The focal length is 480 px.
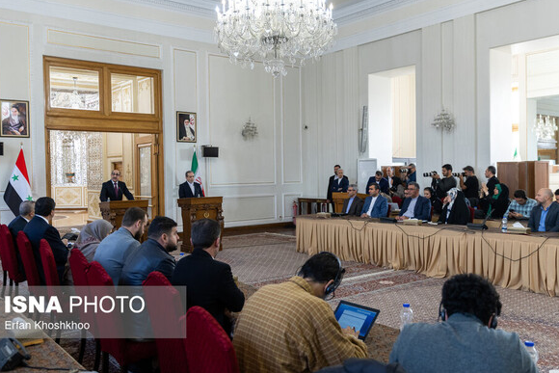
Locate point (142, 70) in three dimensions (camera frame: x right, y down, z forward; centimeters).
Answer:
(-287, -241, 1015)

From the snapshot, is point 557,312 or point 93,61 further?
point 93,61

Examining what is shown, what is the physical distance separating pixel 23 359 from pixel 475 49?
9418 mm

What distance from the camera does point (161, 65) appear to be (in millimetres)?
10339

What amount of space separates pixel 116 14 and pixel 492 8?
23.8 ft

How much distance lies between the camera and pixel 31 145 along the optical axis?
881cm

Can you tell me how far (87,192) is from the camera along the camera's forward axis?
53.6 ft

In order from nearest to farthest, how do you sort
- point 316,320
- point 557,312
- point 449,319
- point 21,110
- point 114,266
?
point 449,319, point 316,320, point 114,266, point 557,312, point 21,110

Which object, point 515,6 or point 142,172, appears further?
point 142,172

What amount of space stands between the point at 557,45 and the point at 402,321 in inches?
329

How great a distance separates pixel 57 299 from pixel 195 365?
8.35ft

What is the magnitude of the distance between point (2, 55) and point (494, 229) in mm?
8473

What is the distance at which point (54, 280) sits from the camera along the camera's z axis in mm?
3782

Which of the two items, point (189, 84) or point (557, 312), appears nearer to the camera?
point (557, 312)

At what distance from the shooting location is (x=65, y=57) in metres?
9.16

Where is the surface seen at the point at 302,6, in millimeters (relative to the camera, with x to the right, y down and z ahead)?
(320, -2547, 6889)

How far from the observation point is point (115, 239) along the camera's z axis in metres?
3.70

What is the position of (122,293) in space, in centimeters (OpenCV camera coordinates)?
(-99, 68, 305)

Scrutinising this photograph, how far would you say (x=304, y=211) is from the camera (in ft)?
41.4

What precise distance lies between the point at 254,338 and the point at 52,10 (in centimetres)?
897

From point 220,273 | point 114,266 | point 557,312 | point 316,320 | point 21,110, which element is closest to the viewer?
point 316,320

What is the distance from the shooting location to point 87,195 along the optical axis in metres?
16.5

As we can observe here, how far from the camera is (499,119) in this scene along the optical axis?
9.31m
